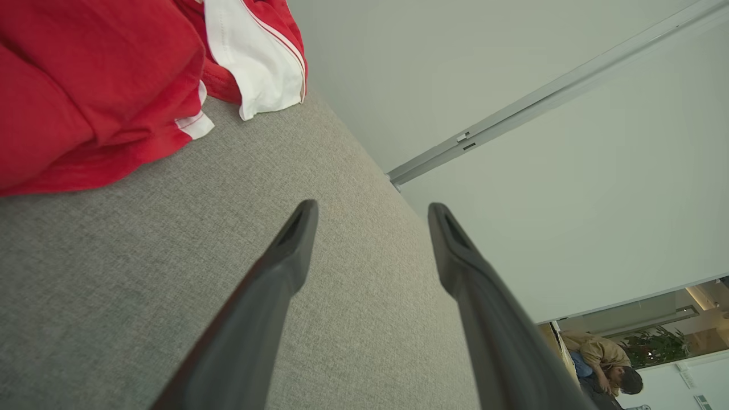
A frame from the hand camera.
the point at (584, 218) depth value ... 774 millimeters
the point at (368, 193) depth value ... 347 millimeters
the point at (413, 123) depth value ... 665 millimeters
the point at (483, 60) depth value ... 555 millimeters
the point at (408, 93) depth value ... 616 millimeters
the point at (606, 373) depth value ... 1784 millimeters
